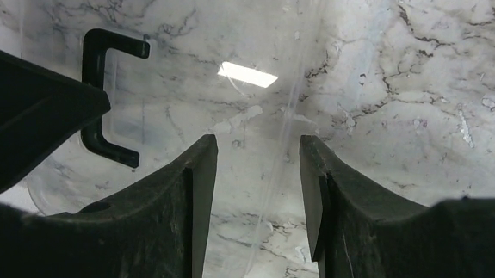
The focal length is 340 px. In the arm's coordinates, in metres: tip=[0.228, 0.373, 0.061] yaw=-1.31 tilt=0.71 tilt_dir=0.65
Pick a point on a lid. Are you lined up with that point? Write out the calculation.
Lid: pixel (187, 3)
Where the gripper would land, going straight down: (284, 114)
Error right in the image ≈ -0.054 m
Error up in the image ≈ 0.060 m
Image right, in the arm's axes = (cos(yaw), sin(yaw)) = (cos(-1.31), sin(-1.31)) = (0.258, -0.966)
Image up, in the arm's axes = (-sin(yaw), cos(yaw)) = (0.966, 0.258)
Move = error right * image right + error up * image up = -0.054 * (0.258, -0.966) + 0.060 * (0.966, 0.258) = (0.044, 0.068) m
New position = tip + move = (0.228, 0.373) + (0.044, 0.068) = (0.272, 0.441) m
Distance to move = sqrt(0.044^2 + 0.068^2) = 0.081 m
Lined up (within 0.02 m)? 0.081 >= 0.02, so no
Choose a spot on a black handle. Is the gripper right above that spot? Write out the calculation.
Black handle: pixel (98, 41)
Where the gripper would land, going straight down: (284, 114)
Error right in the image ≈ -0.100 m
Error up in the image ≈ 0.040 m
Image right, in the arm's axes = (cos(yaw), sin(yaw)) = (cos(-1.31), sin(-1.31)) = (0.258, -0.966)
Image up, in the arm's axes = (-sin(yaw), cos(yaw)) = (0.966, 0.258)
Move = error right * image right + error up * image up = -0.100 * (0.258, -0.966) + 0.040 * (0.966, 0.258) = (0.013, 0.107) m
New position = tip + move = (0.228, 0.373) + (0.013, 0.107) = (0.241, 0.480) m
Distance to move = sqrt(0.013^2 + 0.107^2) = 0.108 m
Lined up (within 0.02 m)? 0.108 >= 0.02, so no
